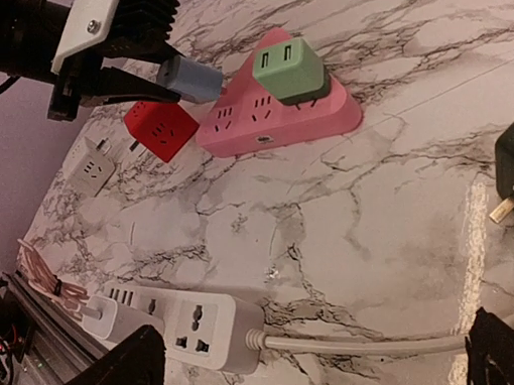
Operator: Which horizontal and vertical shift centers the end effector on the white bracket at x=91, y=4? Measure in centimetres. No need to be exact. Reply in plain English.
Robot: To line the gripper up with the white bracket at x=91, y=4, it should move 12cm to the left and 10cm up.
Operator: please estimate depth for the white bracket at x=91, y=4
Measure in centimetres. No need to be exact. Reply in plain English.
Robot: The white bracket at x=91, y=4 has a depth from the camera of 15cm.
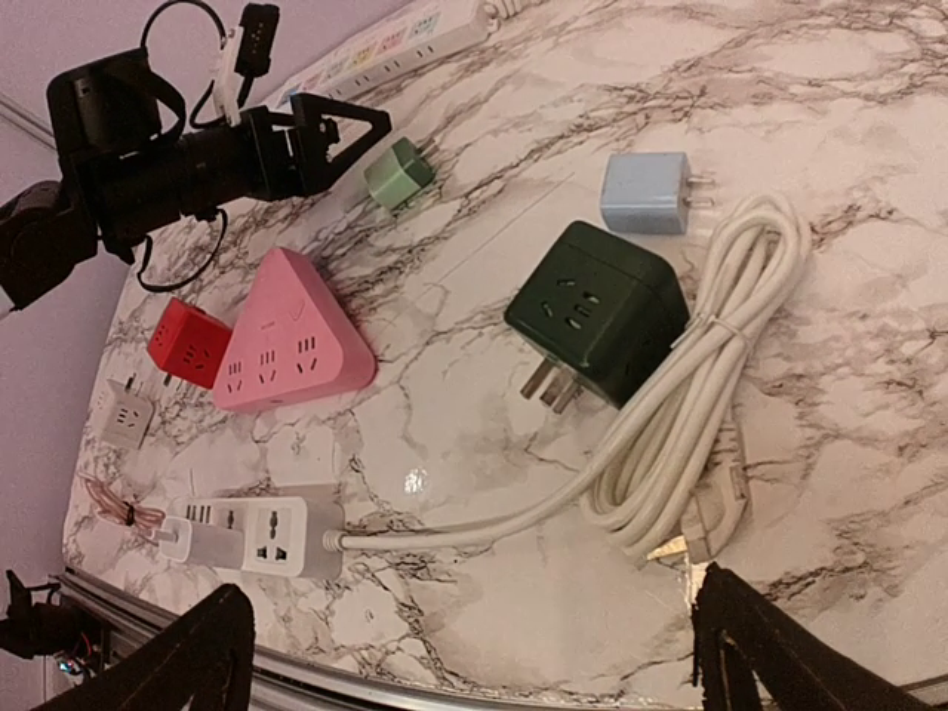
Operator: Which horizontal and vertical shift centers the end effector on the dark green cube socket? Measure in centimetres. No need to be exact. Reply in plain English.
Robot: To line the gripper up with the dark green cube socket, it should move 5cm to the right and 2cm up.
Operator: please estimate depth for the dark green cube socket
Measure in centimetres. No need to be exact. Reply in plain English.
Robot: The dark green cube socket has a depth from the camera of 20cm.
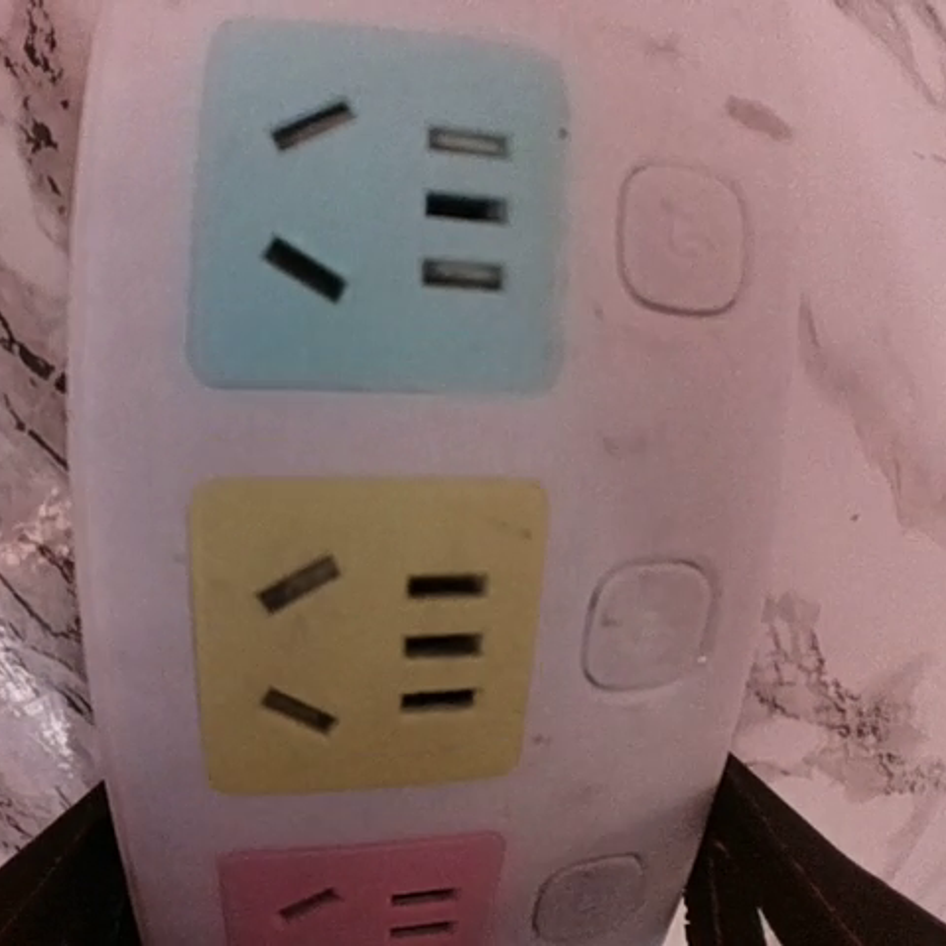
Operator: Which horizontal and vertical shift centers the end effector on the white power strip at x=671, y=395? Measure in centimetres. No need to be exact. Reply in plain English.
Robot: To line the gripper up with the white power strip, it should move 3cm to the right and 6cm up.
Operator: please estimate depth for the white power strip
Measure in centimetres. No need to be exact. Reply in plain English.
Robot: The white power strip has a depth from the camera of 7cm.
